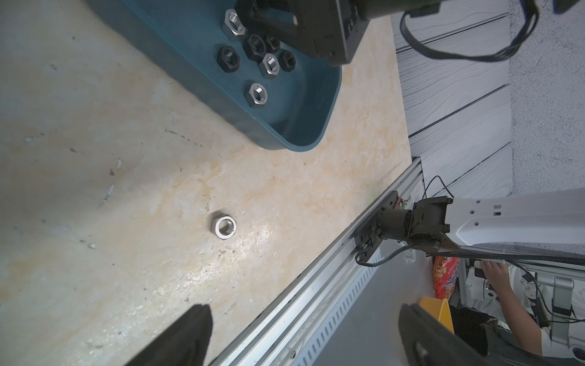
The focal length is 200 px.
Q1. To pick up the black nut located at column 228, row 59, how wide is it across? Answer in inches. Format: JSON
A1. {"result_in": 0.9}

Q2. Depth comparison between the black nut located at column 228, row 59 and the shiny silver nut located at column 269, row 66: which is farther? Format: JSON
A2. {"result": "shiny silver nut"}

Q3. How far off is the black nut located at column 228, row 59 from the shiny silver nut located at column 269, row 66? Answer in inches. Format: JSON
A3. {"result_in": 2.2}

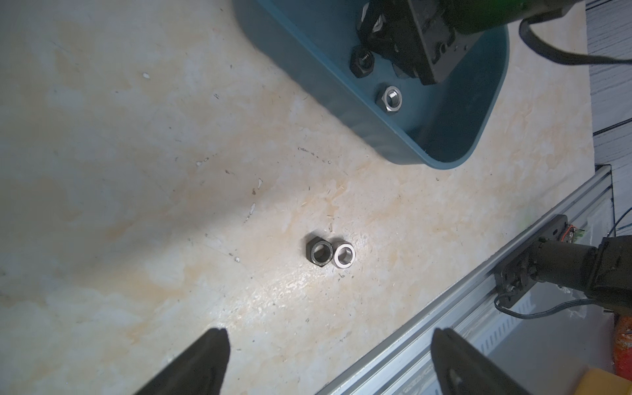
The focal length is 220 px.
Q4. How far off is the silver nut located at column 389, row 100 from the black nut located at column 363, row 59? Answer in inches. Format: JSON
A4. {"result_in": 1.9}

